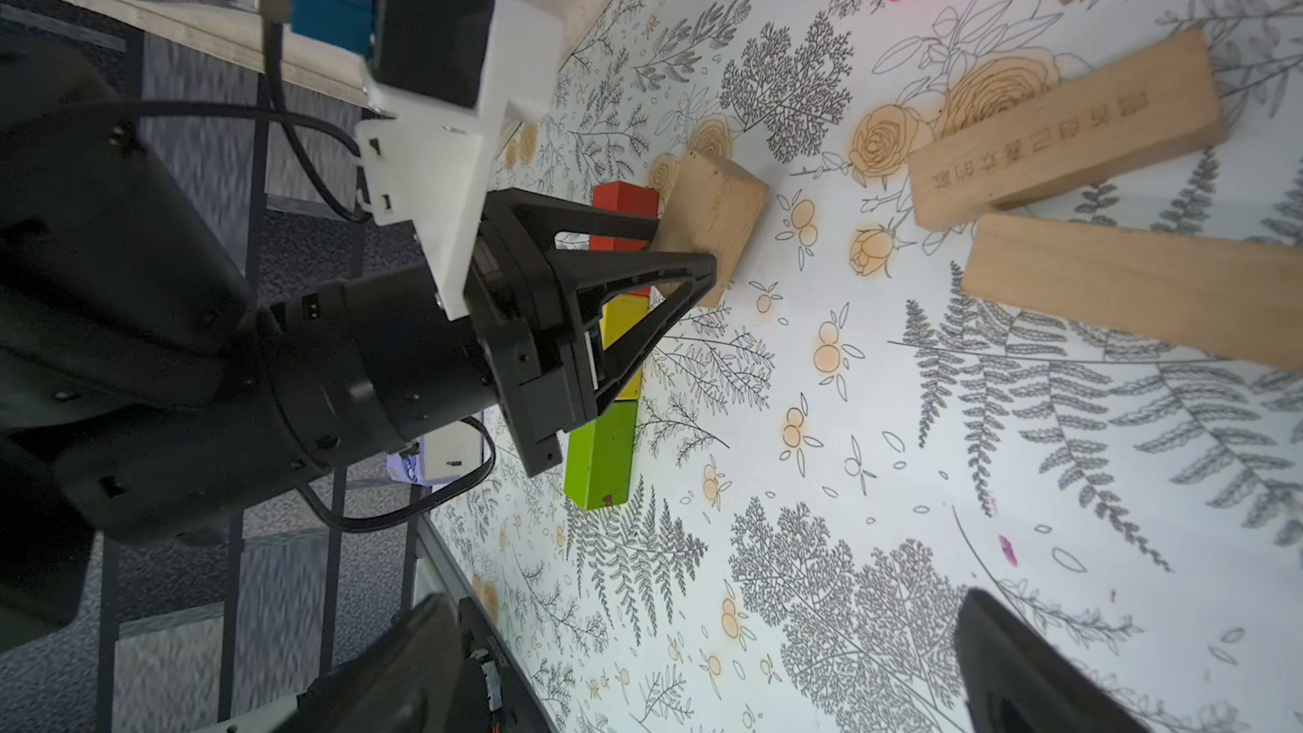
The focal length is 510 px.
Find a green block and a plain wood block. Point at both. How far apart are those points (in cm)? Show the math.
Green block: pixel (598, 462), depth ≈ 30.5 cm
Plain wood block: pixel (715, 201), depth ≈ 22.2 cm
Offset across the image ≈ 14.3 cm
Depth offset = 30.5 - 22.2 = 8.3 cm
Distance = √(offset across the image² + depth offset²) = √(14.3² + 8.3²) = 16.5 cm
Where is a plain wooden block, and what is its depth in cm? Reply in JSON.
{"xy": [1243, 299], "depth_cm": 11.6}
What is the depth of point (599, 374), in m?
0.20
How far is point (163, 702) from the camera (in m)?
0.55
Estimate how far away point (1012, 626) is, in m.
0.08
